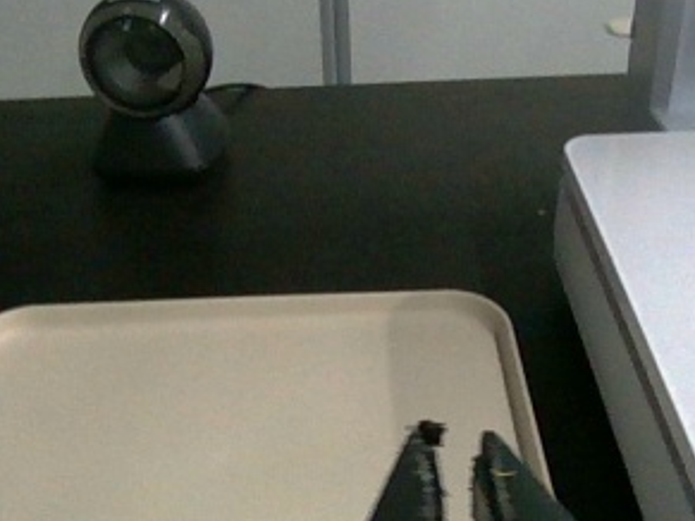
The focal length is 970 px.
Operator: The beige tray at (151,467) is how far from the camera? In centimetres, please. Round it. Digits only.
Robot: 46
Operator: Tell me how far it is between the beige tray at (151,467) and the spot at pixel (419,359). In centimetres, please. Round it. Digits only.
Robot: 15
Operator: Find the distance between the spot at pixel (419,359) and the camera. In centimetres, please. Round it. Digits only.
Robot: 51
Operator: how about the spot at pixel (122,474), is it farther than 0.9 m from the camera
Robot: no
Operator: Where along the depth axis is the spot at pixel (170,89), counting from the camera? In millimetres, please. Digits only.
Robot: 671
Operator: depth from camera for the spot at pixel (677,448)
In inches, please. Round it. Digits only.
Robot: 14
